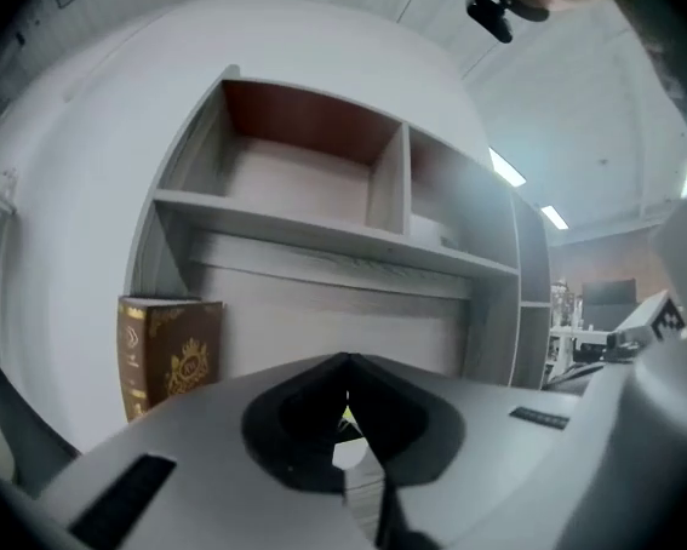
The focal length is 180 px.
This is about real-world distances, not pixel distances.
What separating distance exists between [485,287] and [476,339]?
0.128 metres

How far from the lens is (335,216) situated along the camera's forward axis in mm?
331

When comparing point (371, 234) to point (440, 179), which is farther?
point (440, 179)

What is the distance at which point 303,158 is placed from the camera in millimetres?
319

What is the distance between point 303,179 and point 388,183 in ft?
0.524

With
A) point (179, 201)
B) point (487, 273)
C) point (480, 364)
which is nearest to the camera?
point (179, 201)

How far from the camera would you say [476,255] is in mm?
412

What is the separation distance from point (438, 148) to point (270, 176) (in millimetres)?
319

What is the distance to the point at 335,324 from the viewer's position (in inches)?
12.47

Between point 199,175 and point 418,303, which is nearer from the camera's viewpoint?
point 199,175

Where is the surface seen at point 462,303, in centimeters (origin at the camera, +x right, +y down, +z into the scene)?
(29.6, 7.3, 40.9)

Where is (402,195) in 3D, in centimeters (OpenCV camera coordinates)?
(8.0, -10.7, 22.7)

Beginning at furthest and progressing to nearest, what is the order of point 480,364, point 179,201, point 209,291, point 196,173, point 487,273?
1. point 480,364
2. point 487,273
3. point 209,291
4. point 196,173
5. point 179,201

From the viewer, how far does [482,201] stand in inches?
15.43

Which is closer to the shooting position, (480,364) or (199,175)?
(199,175)

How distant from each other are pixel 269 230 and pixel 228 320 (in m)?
0.166

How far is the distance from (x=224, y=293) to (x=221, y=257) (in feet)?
0.194

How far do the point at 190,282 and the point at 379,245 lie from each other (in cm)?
29.9

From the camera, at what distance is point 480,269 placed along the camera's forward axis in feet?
0.962

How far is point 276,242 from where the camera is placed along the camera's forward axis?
279 mm

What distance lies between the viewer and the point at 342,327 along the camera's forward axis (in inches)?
12.61

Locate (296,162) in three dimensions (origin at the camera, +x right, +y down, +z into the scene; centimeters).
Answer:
(-9.3, -21.9, 31.5)

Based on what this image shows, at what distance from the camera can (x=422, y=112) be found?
0.452m
